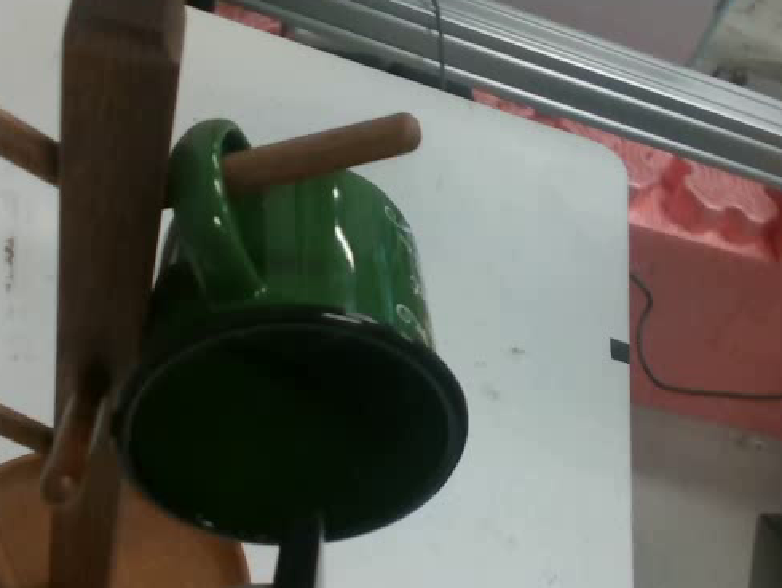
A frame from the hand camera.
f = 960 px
[request] What's the depth to the peg @ (x=326, y=150)? Round it.
[reply] 0.22 metres
[request] longest dimension the peg @ (x=326, y=150)
Round it.
[reply] 0.05 metres
